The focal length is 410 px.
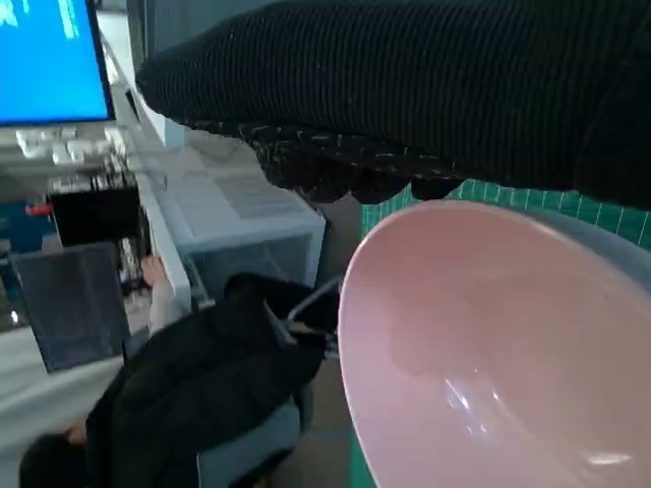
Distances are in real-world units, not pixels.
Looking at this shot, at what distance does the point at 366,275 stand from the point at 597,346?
2.80 inches

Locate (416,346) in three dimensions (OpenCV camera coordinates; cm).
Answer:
(3.5, 3.9, 15.5)

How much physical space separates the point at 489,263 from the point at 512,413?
63 millimetres

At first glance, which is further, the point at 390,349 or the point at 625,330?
the point at 390,349

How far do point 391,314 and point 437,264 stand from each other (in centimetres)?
2.8

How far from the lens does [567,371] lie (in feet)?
0.426

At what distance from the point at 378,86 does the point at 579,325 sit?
4.02 inches

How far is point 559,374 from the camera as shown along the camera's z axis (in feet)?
0.434

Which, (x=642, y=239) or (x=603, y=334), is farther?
(x=642, y=239)

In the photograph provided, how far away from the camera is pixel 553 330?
13.0cm

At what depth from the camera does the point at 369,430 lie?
6.23 inches

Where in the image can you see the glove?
(408, 93)

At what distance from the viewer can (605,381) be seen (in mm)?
119

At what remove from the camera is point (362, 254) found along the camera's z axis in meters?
0.133

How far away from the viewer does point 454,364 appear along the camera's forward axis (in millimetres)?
157

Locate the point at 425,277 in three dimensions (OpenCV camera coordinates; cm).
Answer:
(3.4, 1.2, 13.9)

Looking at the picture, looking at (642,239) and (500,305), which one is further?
(642,239)

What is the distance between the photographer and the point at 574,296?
121 mm
